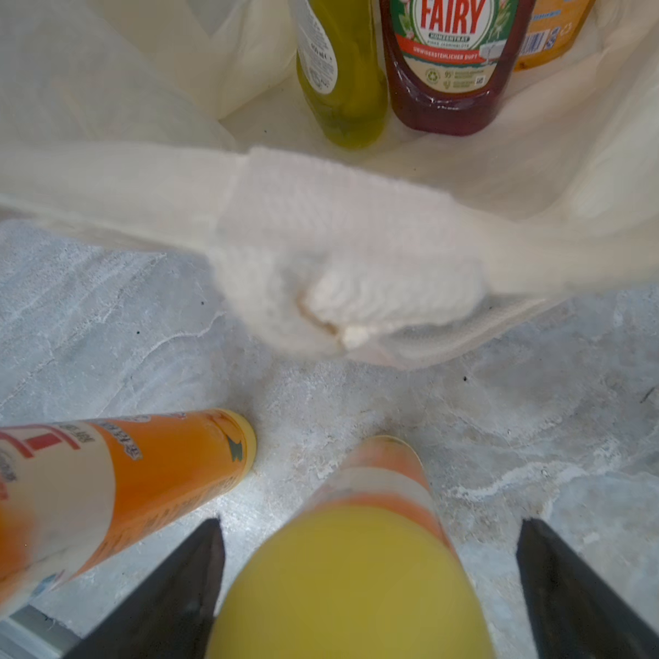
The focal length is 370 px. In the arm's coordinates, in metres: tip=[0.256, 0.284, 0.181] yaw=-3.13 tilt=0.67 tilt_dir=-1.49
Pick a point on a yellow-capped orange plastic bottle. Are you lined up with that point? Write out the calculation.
Yellow-capped orange plastic bottle: pixel (5, 509)
Going straight down, the gripper lands at: (395, 459)
Offset right in the image ≈ -0.100 m
Offset up in the image ≈ 0.006 m (measured in the arm's xy plane; from this camera angle, the point appears below the landing spot)
Image right, in the arm's axes = (cos(yaw), sin(yaw)) = (cos(-3.13), sin(-3.13)) = (-1.000, -0.012)
Image up, in the arm's axes = (-sin(yaw), cos(yaw)) = (0.012, -1.000)
Move = offset right × image right + offset up × image up = -0.100 × (-1.000, -0.012) + 0.006 × (0.012, -1.000) = (0.100, -0.005) m
New position = tip + move = (0.256, 0.284) + (0.100, -0.005) = (0.356, 0.279) m
Distance to move = √(0.100² + (-0.005)²) = 0.100 m
Lined up (within 0.02 m)? 0.100 ≥ 0.02, so no
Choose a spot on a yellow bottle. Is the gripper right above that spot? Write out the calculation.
Yellow bottle: pixel (342, 78)
Going straight down, the gripper lands at: (395, 459)
Offset right in the image ≈ -0.031 m
Offset up in the image ≈ 0.224 m
Image right, in the arm's axes = (cos(yaw), sin(yaw)) = (cos(-3.13), sin(-3.13)) = (-1.000, -0.012)
Image up, in the arm's axes = (-sin(yaw), cos(yaw)) = (0.012, -1.000)
Move = offset right × image right + offset up × image up = -0.031 × (-1.000, -0.012) + 0.224 × (0.012, -1.000) = (0.034, -0.224) m
New position = tip + move = (0.256, 0.284) + (0.034, -0.224) = (0.290, 0.060) m
Distance to move = √(0.034² + (-0.224)²) = 0.227 m
Lined up (within 0.02 m)? 0.227 ≥ 0.02, so no
